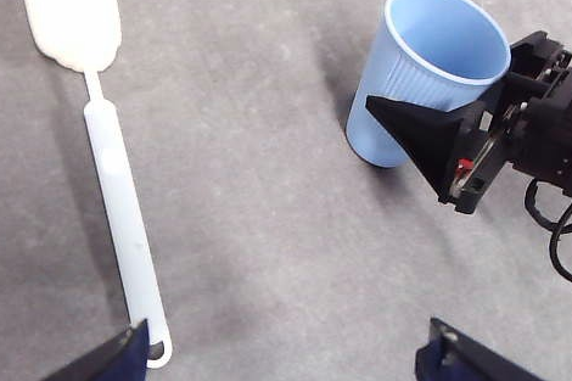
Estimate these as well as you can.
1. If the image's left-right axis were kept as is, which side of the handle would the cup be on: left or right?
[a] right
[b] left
a
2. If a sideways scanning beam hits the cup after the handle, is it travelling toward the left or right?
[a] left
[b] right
b
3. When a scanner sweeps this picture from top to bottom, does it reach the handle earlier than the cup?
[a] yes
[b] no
b
